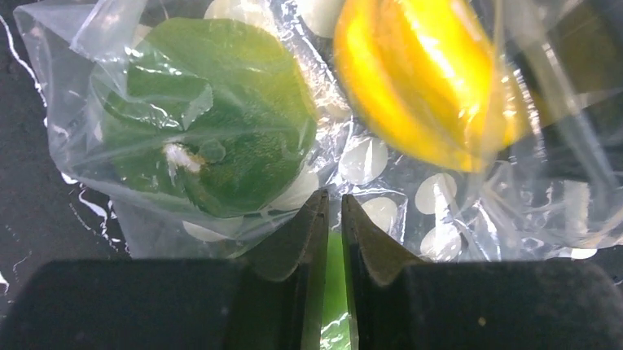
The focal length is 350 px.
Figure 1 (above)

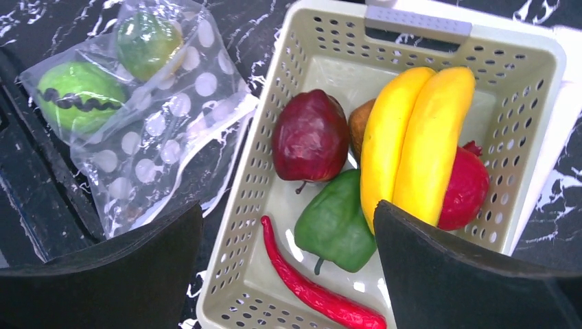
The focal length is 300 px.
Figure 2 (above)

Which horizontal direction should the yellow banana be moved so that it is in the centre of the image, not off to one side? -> left
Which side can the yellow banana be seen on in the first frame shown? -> right
